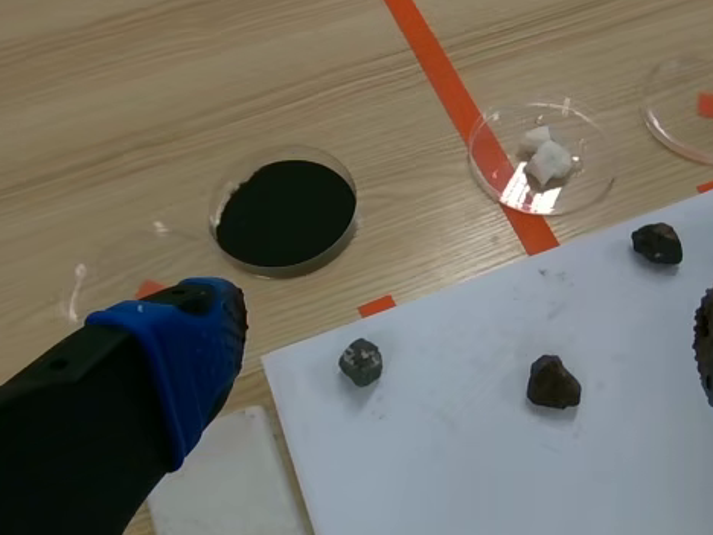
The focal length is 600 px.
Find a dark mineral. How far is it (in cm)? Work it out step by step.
Position in the image: (553, 387)
Endpoints: (554, 355), (554, 407)
Size in the image = 407 − 355 = 52 px
Real size ≈ 2.6 cm
Distance from the camera = focal length × real size ÷ size in the image = 600 × 2.6 ÷ 52 = 30.0 cm
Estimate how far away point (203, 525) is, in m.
0.27
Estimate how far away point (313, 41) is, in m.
0.43
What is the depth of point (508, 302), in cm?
33.3
